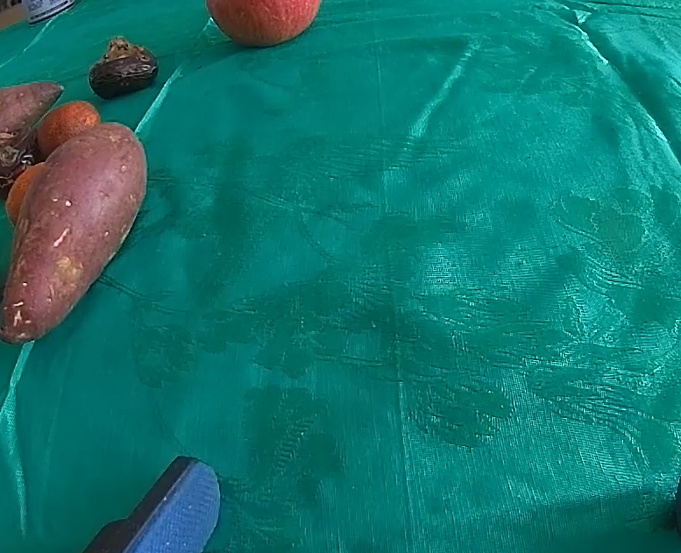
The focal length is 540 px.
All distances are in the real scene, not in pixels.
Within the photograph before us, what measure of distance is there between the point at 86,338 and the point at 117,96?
18.4cm

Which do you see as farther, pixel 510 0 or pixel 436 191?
pixel 510 0

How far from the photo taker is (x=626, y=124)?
0.197 metres

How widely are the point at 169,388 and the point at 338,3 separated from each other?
30.1cm

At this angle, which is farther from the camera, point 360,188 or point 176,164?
point 176,164

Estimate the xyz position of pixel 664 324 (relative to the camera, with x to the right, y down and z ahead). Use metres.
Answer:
(0.087, 0.012, 0.126)

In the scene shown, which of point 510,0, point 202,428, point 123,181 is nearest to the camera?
point 202,428

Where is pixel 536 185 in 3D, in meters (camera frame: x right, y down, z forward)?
(0.066, -0.032, 0.174)

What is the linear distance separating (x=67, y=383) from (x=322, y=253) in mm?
87

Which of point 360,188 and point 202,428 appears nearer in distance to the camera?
point 202,428

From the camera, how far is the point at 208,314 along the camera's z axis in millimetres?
153

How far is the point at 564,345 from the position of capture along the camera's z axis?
12.7 cm

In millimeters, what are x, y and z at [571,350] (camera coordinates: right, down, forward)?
(58, 19, 126)

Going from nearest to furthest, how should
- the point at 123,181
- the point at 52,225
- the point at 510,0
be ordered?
the point at 52,225 → the point at 123,181 → the point at 510,0

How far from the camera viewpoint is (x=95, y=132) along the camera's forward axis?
176 mm

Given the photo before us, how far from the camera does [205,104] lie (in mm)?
251

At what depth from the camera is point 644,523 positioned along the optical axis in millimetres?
92

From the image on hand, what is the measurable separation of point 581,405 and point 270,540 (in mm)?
78

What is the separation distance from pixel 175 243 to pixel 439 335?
9.6cm

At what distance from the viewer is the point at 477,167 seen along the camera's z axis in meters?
0.184

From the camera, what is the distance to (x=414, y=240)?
0.162 metres

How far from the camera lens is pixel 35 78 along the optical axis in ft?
1.156

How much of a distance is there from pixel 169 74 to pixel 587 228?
247mm
